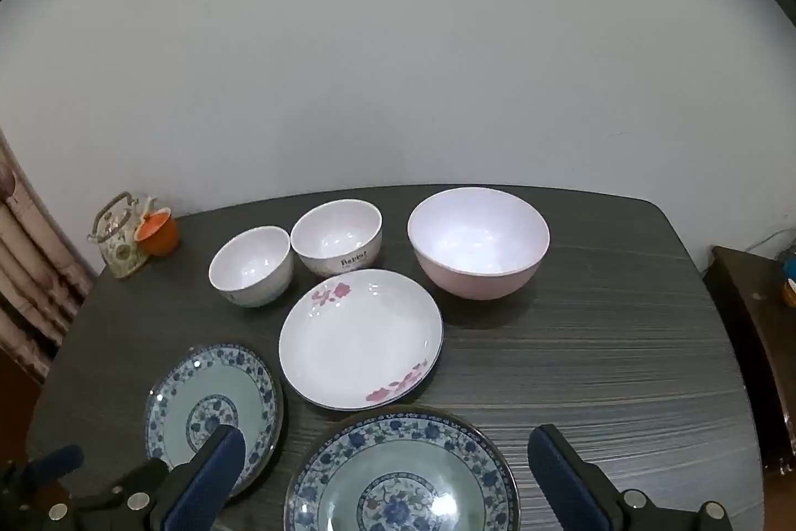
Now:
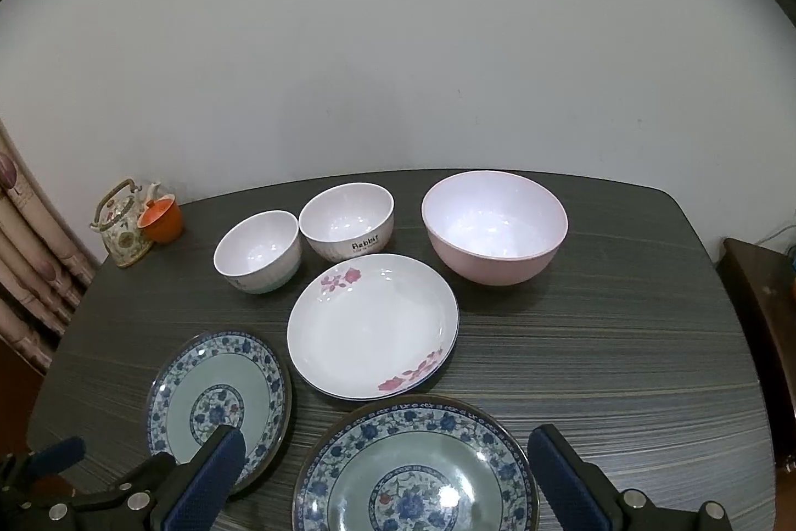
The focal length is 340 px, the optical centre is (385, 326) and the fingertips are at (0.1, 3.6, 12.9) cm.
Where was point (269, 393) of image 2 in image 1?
[262, 404]
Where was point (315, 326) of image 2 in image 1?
[306, 339]
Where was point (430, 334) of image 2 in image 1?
[416, 347]
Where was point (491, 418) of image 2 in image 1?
[473, 428]
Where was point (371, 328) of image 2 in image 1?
[360, 341]
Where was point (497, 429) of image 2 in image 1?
[479, 437]
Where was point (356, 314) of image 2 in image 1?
[345, 327]
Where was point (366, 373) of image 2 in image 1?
[355, 385]
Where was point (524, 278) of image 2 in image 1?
[507, 292]
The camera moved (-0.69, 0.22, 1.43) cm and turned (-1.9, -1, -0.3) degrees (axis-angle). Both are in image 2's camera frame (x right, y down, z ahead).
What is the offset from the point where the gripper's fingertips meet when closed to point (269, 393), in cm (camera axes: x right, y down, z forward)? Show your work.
Same point in image 1: (262, 404)
Lens distortion: small
With the camera's turn undone = (262, 404) rotated by (1.9, 1, 0.3) degrees = (269, 391)
Shift in y = 391 − 393 = -2 px, too small to triangulate
Depth by eye ≈ 30.8 cm
Right of the camera ≈ -11.1 cm
Down from the camera ≈ 6.4 cm
Offset = (right, down, depth) − fingertips = (-11.1, 6.4, 30.8) − (0.1, 3.6, 12.9) = (-11.2, 2.8, 17.9) cm
If I closed now, would that point be between the fingertips? no
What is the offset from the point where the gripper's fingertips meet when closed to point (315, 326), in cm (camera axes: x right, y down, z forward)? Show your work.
Same point in image 1: (306, 339)
Lens distortion: small
With the camera's turn undone = (306, 339) rotated by (1.9, 1, 0.3) degrees = (312, 327)
Shift in x = 312 − 315 = -3 px, too small to triangulate
Depth by eye ≈ 34.2 cm
Right of the camera = (x − centre x) × depth ÷ focal length = (315 − 385) × 34.2 ÷ 340 = -7.0 cm
Down from the camera = (y − centre y) × depth ÷ focal length = (326 − 326) × 34.2 ÷ 340 = 0.0 cm
Offset = (right, down, depth) − fingertips = (-7.0, 0.0, 34.2) − (0.1, 3.6, 12.9) = (-7.1, -3.6, 21.3) cm
If I closed now, would that point be between the fingertips? no
